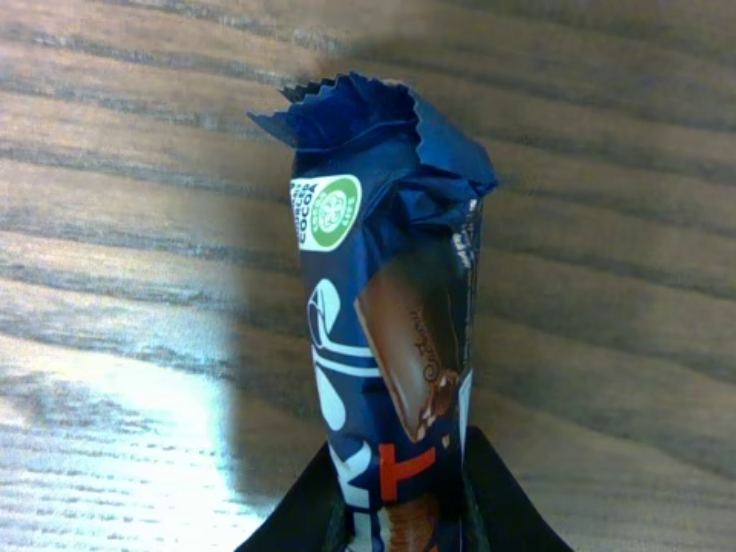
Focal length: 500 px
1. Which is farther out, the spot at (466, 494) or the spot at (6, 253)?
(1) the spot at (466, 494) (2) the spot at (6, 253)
2
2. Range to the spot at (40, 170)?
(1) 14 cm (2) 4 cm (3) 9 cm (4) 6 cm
3
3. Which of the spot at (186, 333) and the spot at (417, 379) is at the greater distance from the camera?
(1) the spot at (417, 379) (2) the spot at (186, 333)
2
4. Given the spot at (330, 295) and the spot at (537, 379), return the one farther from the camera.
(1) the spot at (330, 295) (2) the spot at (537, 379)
2
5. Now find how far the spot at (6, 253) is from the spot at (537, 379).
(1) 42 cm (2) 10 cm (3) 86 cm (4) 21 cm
2
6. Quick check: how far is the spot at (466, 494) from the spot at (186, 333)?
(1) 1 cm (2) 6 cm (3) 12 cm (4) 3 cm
2
